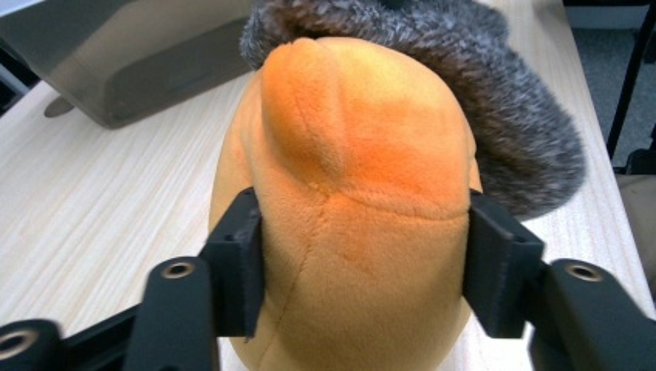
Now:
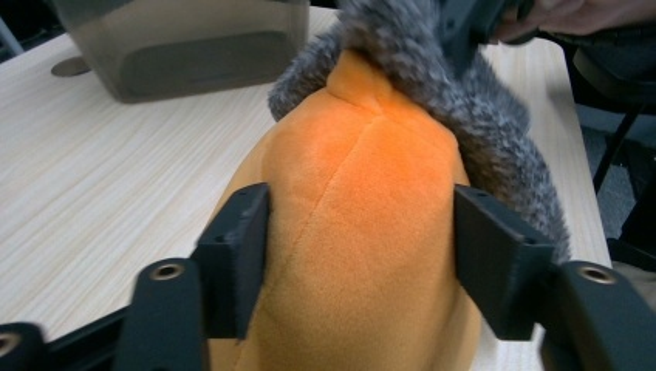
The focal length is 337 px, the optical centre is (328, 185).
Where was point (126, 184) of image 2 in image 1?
[127, 207]
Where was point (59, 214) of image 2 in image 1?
[75, 247]
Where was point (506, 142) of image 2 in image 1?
moved
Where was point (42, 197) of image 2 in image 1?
[58, 234]
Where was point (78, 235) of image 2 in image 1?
[94, 263]
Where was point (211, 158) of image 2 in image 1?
[199, 164]
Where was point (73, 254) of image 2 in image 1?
[93, 281]
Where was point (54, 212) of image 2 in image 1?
[71, 246]
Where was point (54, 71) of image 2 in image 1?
[47, 113]
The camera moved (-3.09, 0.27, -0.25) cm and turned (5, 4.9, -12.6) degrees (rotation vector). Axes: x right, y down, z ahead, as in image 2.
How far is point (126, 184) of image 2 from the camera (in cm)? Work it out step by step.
Match in image 1: (127, 207)
Lens distortion: small
Corrected for the turn = (127, 207) rotated by (-5, -4.9, 12.6) degrees = (82, 188)
Shift in x = 82 - 126 = -44 px
Pixels from centre = 82 - 328 = -246 px
Depth = (focal length * move right - pixels from centre * move ahead) / shift = (337 * (-3.09) - (-246) * (-0.25)) / (-44) = (-1041.33 - 61.5) / (-44) = -1102.83 / (-44) = 25.1 cm
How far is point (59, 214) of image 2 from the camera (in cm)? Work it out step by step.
Match in image 1: (75, 247)
Lens distortion: small
Corrected for the turn = (75, 247) rotated by (-5, -4.9, 12.6) degrees = (11, 218)
Shift in x = 11 - 59 = -48 px
Pixels from centre = 11 - 328 = -317 px
Depth = (focal length * move right - pixels from centre * move ahead) / shift = (337 * (-3.09) - (-317) * (-0.25)) / (-48) = (-1041.33 - 79.25) / (-48) = -1120.58 / (-48) = 23.3 cm
